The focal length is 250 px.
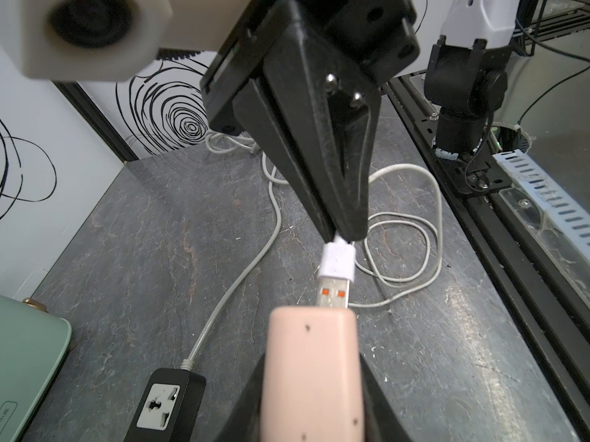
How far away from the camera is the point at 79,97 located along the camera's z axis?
632 millimetres

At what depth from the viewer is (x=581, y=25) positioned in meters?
0.524

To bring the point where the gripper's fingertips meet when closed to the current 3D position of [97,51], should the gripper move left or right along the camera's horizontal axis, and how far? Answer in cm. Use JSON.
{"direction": "left", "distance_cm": 5.8}

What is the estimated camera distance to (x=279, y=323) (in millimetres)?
71

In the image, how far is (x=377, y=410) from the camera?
6.1 cm

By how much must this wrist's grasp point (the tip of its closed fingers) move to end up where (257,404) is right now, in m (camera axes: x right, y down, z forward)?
(-0.016, -0.005, -0.027)

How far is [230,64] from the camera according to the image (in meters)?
0.117

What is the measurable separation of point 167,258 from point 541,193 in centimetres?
55.0

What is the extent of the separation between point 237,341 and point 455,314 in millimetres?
246

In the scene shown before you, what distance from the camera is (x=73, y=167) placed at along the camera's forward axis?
2.001ft

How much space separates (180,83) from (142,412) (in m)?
0.634

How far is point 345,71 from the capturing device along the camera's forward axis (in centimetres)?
11.1

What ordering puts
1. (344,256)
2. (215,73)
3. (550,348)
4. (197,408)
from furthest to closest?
(197,408), (550,348), (215,73), (344,256)

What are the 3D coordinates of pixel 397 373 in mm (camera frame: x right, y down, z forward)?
(99, 138, 232)

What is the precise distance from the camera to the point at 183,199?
52.5 cm

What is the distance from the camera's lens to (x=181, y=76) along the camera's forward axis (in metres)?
0.618

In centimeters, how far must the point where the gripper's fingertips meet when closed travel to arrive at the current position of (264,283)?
25.1

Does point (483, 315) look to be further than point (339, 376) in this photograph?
Yes

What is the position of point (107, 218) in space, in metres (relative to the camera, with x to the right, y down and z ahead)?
(-0.398, -0.004, 0.557)

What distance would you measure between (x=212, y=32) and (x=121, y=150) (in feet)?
2.503

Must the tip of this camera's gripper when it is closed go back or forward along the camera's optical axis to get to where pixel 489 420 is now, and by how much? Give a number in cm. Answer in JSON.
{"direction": "forward", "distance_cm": 9.8}

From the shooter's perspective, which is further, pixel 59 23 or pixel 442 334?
pixel 442 334

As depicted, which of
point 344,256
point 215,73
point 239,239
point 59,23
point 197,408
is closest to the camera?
point 59,23

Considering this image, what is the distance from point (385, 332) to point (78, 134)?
78.9cm

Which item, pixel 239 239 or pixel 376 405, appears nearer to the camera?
pixel 376 405

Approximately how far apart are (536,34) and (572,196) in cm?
48.9

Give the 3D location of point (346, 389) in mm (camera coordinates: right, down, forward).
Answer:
(13, 41, 63)
